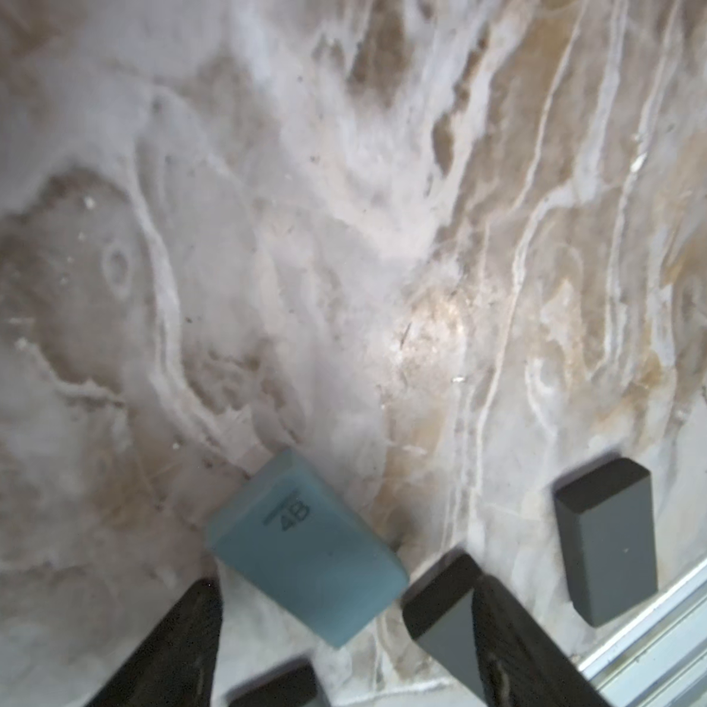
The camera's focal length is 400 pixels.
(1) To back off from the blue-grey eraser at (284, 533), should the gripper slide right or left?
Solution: right
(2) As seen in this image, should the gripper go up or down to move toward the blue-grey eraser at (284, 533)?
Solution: up
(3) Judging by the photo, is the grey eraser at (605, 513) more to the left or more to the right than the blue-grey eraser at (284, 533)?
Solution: right
